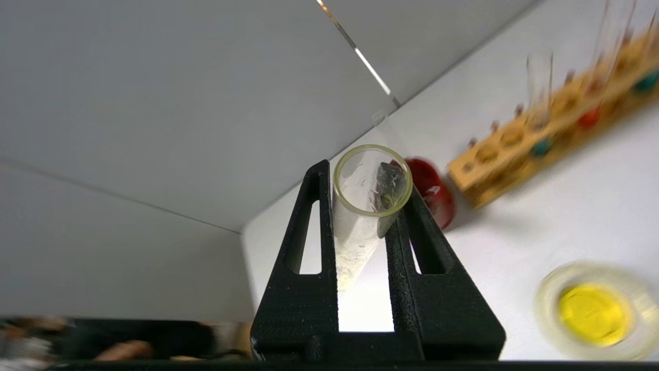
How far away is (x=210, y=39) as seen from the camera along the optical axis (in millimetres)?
381

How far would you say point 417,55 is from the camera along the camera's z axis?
487 millimetres

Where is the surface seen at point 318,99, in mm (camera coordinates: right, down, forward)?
(-11, -125, 495)

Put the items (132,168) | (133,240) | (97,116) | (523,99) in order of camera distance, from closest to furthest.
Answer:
(97,116), (523,99), (132,168), (133,240)

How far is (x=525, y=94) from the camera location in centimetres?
44.6

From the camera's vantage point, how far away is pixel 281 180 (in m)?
0.613

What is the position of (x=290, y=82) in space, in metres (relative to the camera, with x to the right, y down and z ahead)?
(-0.049, -0.139, 0.457)

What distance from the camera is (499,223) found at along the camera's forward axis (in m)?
0.410

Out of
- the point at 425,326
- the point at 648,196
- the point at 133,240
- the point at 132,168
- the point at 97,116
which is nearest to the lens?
the point at 425,326

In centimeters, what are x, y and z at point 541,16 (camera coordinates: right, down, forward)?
(30.9, -23.8, 47.2)

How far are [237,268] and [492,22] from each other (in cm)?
70.8

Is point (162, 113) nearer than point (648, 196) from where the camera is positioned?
No

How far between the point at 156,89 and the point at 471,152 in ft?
1.253

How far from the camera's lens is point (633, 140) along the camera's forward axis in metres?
0.362

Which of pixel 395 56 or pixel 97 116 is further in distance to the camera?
pixel 395 56

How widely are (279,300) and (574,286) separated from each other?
1.293 feet

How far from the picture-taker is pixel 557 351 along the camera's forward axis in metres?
0.338

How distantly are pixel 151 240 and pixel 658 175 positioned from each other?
74.3cm

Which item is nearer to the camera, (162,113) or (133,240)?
(162,113)

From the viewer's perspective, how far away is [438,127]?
50.3cm

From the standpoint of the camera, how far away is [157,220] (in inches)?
23.48

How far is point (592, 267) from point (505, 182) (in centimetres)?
12.6
